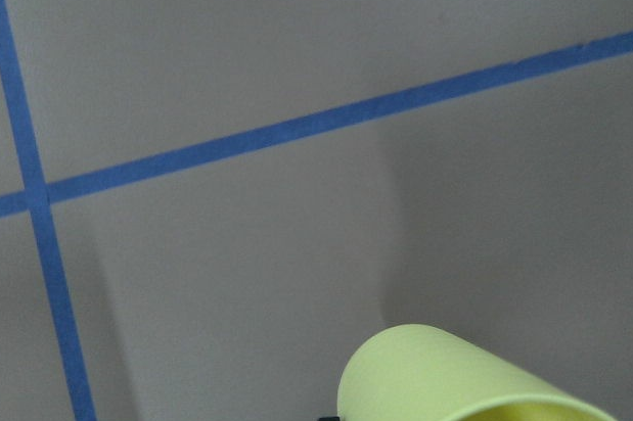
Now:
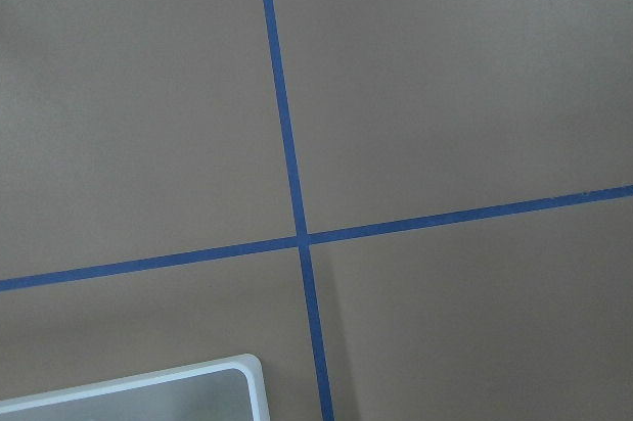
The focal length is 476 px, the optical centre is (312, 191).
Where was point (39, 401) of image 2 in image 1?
out of view
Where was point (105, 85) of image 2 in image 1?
out of view
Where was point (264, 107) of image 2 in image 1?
out of view
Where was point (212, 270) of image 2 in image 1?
out of view
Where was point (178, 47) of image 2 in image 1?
out of view
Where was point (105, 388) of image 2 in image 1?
out of view
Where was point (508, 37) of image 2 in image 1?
out of view
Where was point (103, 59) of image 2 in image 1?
out of view
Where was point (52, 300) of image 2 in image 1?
out of view
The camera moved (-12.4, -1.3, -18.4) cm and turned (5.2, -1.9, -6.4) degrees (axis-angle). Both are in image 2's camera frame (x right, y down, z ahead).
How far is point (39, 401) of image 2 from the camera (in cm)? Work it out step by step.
In image 1: out of view, so can't triangulate
Estimated depth: about 41.2 cm
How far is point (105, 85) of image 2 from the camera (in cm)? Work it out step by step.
In image 1: out of view, so can't triangulate
Estimated depth: about 46.5 cm
